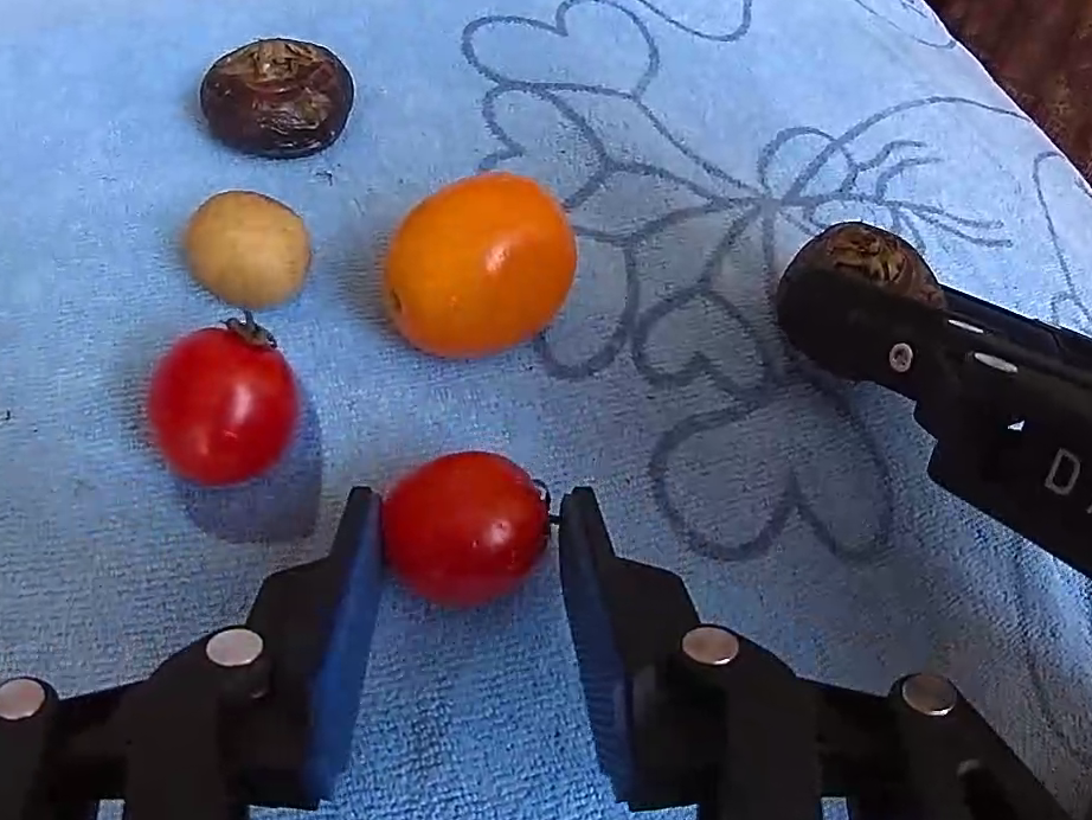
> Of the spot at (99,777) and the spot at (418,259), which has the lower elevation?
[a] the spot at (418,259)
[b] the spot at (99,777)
[a]
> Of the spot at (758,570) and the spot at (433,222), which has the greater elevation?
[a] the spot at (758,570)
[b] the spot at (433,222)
[b]
